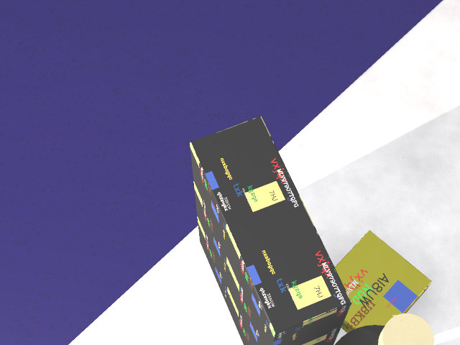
Looking at this photo, is the box at (x=264, y=241) or the spot at pixel (x=357, y=293) farther from where the picture was taken?
spot at pixel (x=357, y=293)
Between the spot at pixel (x=208, y=244) and the spot at pixel (x=454, y=9), what's closest to the camera?
spot at pixel (x=208, y=244)
Distance of the spot at pixel (x=379, y=54) from the lens? Report lengths in centimeters.
172.0
Estimate the real-world distance between the spot at pixel (x=200, y=209) and the box at (x=264, y=241). Report lengths in centimeters.
13.9
Is the distance from the camera to the spot at pixel (x=200, y=209) greater than the distance to the spot at pixel (x=400, y=17)?
No
Give the depth of the spot at pixel (x=236, y=292) relative to the camera. Report lengths in centimeters.
71.7
What is the distance between the spot at pixel (x=208, y=244) and the spot at pixel (x=236, y=292), measured point to point? Report lengths in centimeters.
8.8
